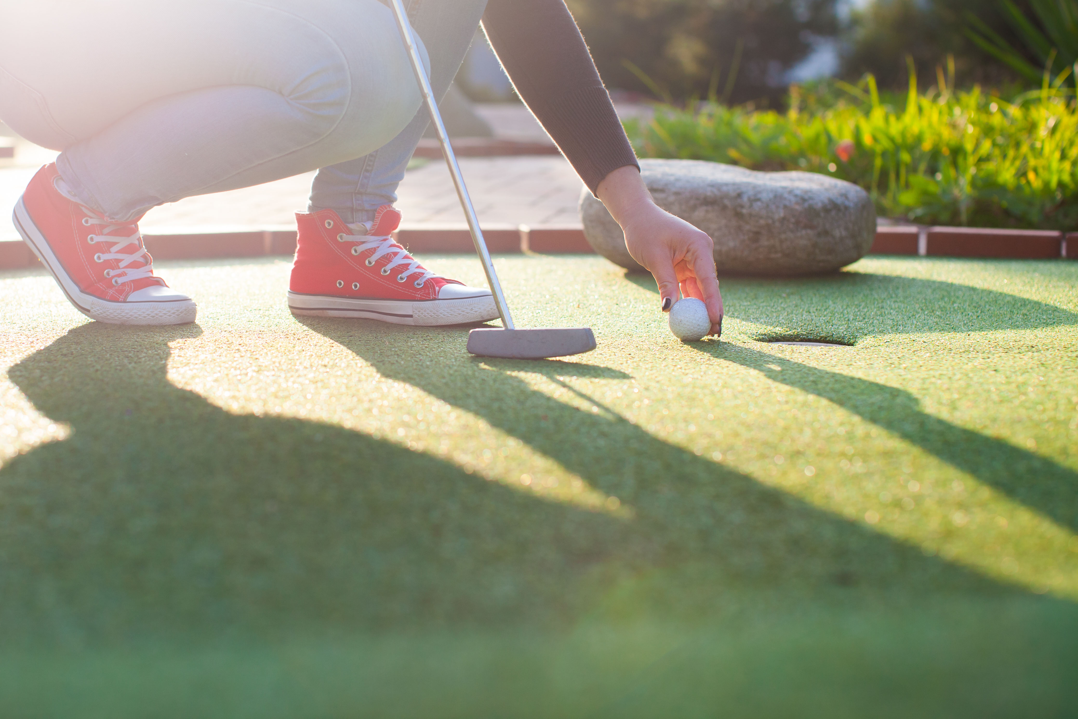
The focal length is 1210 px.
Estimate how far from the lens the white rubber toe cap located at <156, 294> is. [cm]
About 143.2 cm.
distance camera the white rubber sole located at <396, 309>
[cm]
The camera is 148.7 cm from the white rubber sole located at <396, 309>.
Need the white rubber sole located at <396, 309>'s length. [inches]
10.1 in, roughly.
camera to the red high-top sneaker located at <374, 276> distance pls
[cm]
149.6 cm from the camera.
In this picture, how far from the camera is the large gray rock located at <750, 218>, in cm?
Somewhere near 191.2 cm.
